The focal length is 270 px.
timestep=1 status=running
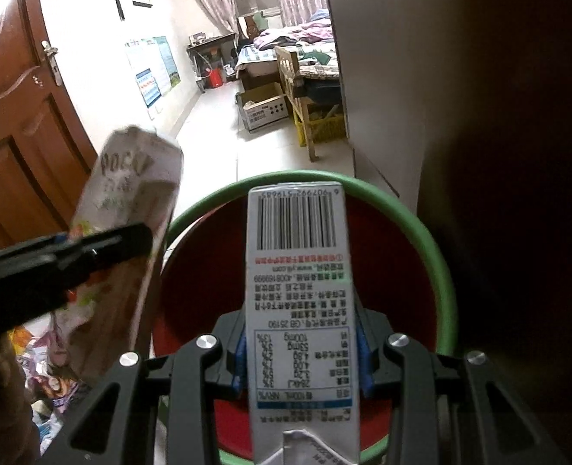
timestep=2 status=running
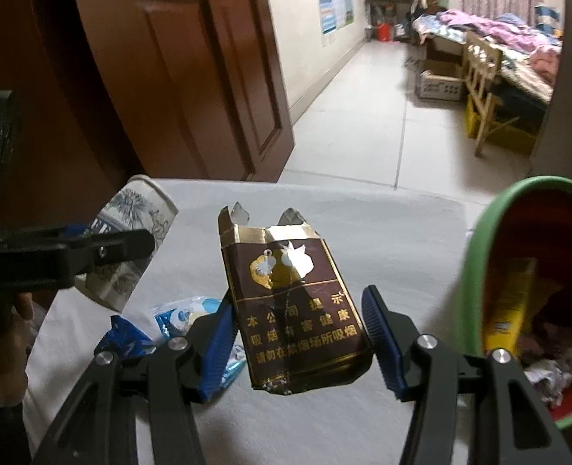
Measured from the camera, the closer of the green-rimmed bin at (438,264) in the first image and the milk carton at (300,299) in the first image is the milk carton.
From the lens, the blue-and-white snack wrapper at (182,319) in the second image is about 20.8cm away.
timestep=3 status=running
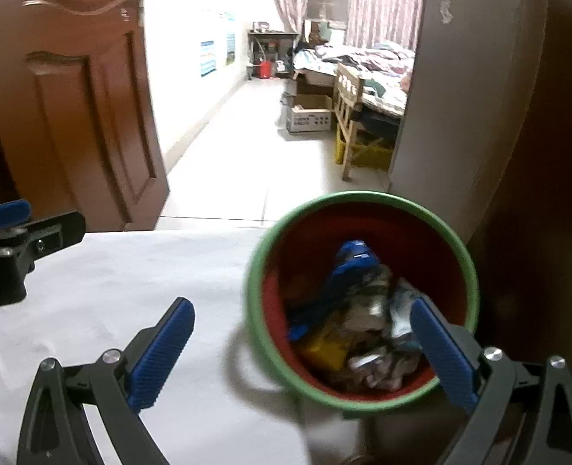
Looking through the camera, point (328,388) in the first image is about 7.3cm away.
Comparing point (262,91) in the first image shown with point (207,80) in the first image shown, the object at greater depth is point (207,80) in the first image shown.
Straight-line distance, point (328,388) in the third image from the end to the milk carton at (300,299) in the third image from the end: 3.2cm.
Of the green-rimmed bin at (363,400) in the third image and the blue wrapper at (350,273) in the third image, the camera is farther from the blue wrapper.
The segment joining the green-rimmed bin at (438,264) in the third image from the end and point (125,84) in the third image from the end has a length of 187.7cm.
